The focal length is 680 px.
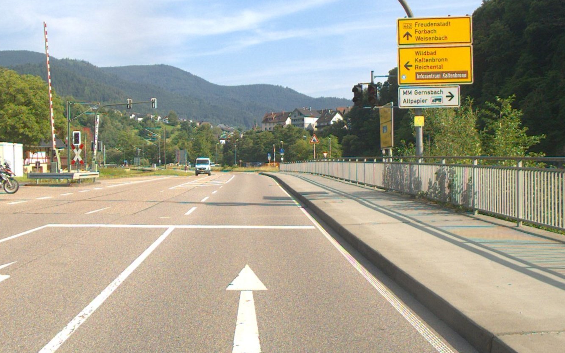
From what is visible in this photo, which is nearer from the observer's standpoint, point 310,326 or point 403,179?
point 310,326

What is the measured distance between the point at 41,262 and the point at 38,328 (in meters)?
4.13

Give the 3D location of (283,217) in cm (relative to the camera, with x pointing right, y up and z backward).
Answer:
(2, -102, -1791)

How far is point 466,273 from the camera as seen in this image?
8.18 metres

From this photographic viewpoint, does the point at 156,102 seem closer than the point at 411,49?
No

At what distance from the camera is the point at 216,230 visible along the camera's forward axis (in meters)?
14.8

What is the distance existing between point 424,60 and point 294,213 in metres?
5.94

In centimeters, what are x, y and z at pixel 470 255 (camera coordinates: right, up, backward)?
(255, -103, -941)

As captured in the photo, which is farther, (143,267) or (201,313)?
(143,267)

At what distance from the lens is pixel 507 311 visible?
247 inches

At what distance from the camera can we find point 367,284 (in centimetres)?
850

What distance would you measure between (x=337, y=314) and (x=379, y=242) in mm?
4514

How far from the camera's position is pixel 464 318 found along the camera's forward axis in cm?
621

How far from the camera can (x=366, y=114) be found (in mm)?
20897

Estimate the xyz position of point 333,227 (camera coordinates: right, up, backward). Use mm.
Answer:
(1126, -1093, -15291)

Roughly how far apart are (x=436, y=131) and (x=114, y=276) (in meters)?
15.5

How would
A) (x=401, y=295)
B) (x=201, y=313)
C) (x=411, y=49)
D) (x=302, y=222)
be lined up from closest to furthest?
1. (x=201, y=313)
2. (x=401, y=295)
3. (x=302, y=222)
4. (x=411, y=49)

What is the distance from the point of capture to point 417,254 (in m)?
9.81

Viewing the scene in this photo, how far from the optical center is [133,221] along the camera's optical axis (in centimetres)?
1657

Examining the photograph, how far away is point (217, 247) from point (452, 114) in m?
12.6

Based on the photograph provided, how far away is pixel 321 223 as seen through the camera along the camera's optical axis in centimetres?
1640

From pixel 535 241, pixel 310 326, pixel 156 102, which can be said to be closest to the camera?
pixel 310 326

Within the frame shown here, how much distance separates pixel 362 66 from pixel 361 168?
401 inches
